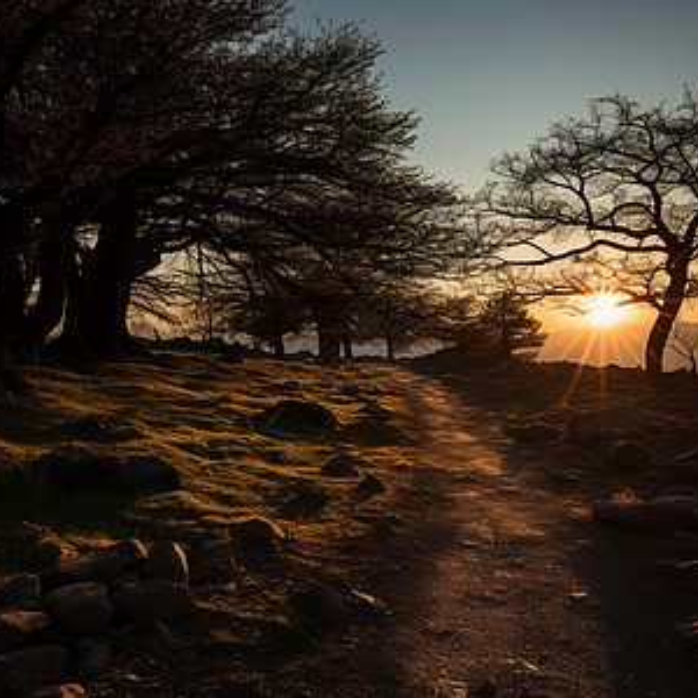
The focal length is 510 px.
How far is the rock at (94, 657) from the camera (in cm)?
316.4
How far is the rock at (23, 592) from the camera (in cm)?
359.2
